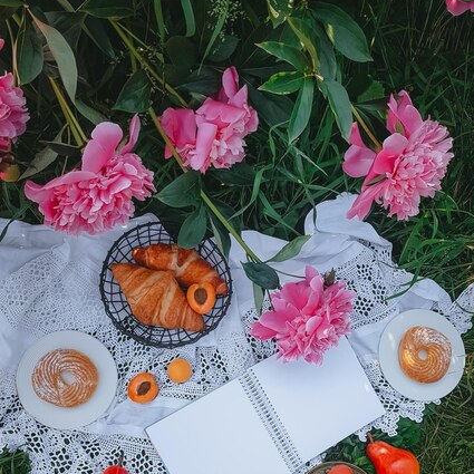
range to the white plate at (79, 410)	1589 millimeters.
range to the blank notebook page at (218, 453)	1631 millimeters.
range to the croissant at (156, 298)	1536 millimeters.
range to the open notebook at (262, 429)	1641 millimeters.
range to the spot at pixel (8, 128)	1237 millimeters.
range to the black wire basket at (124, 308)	1597 millimeters.
